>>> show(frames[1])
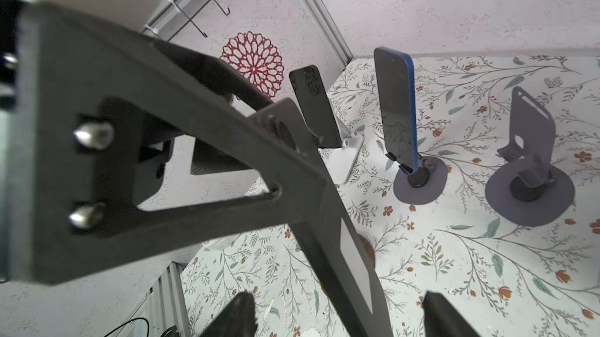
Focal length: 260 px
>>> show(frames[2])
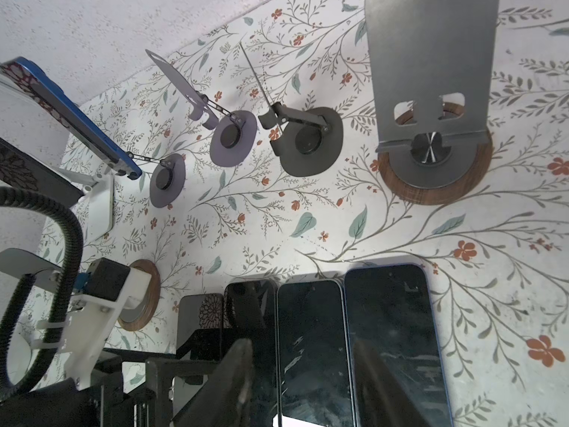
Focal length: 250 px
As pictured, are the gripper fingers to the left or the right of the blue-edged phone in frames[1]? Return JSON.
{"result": "left"}
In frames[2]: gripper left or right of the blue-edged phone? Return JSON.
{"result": "right"}
